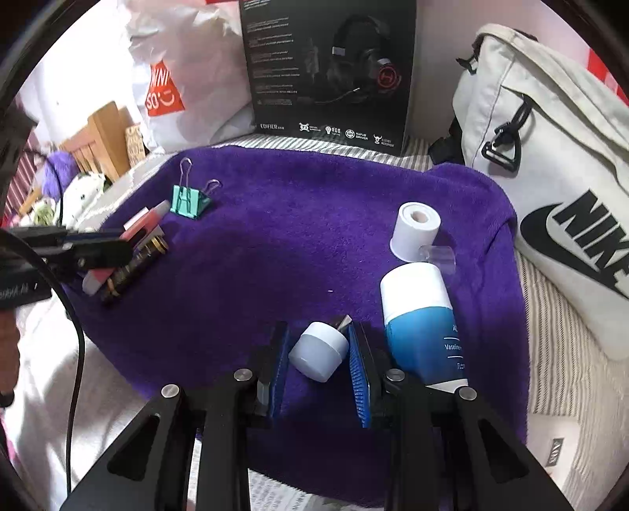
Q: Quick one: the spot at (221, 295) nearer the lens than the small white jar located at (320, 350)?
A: No
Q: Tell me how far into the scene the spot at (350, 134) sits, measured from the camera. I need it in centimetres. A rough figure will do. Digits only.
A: 26
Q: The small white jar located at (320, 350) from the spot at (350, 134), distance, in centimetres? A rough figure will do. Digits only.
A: 26
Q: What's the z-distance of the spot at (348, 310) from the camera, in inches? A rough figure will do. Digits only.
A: 6
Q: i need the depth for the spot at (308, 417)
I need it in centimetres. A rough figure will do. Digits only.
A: 10
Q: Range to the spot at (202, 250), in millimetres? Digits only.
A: 174
